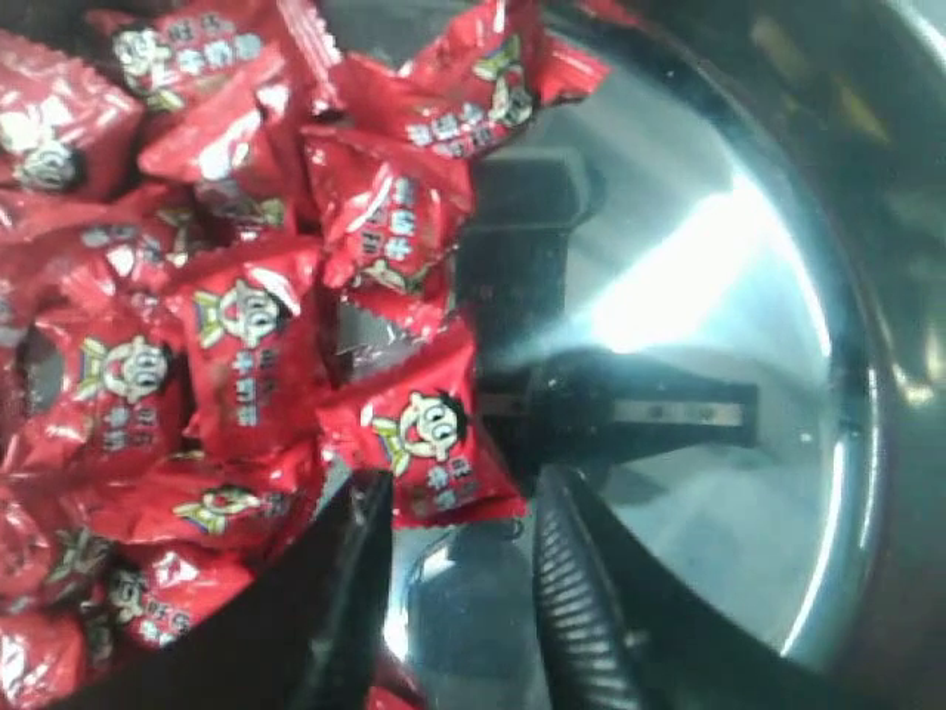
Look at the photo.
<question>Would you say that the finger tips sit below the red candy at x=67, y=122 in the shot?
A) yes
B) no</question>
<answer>A</answer>
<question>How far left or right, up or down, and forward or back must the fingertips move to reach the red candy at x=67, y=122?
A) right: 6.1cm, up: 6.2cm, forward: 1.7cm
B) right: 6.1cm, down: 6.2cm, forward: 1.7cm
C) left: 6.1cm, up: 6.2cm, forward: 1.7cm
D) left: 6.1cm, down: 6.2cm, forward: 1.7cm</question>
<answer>C</answer>
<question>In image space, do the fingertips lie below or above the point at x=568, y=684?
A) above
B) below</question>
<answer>A</answer>
